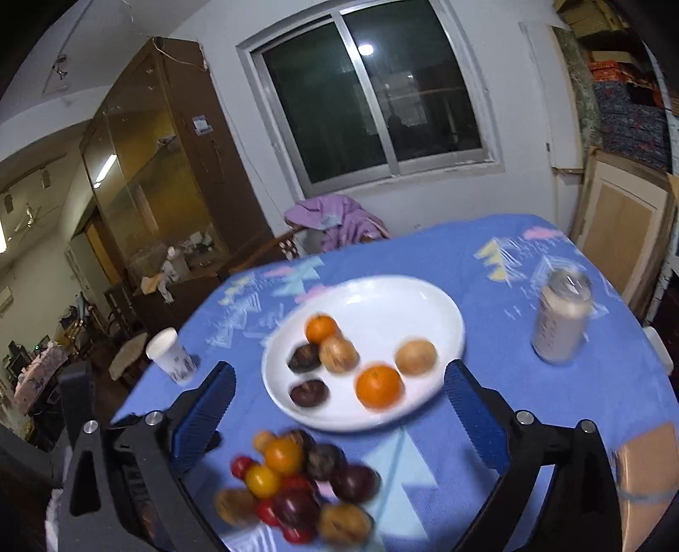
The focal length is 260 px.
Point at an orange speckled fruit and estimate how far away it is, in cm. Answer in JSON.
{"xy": [378, 384], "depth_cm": 23.5}
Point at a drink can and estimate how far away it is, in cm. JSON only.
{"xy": [564, 309], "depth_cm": 17.7}
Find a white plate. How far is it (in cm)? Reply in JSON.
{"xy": [378, 313], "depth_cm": 38.3}
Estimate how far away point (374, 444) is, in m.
0.225
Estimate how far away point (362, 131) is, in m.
1.250
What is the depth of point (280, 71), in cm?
111.4
